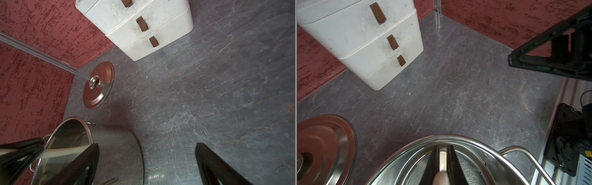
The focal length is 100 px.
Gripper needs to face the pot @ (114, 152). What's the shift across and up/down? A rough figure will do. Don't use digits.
Left seven centimetres; down thirteen centimetres
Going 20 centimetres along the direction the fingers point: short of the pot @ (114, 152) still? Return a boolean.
False
